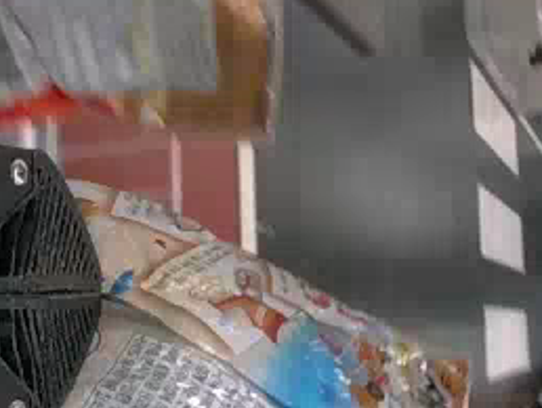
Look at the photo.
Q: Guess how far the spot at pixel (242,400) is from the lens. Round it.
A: 0.18 metres
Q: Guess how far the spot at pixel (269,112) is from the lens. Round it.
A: 0.34 metres
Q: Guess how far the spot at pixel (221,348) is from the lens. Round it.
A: 0.19 metres
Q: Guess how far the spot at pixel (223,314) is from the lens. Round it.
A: 0.20 metres
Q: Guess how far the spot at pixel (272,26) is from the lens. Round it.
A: 0.34 metres
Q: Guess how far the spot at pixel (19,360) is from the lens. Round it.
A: 0.15 metres
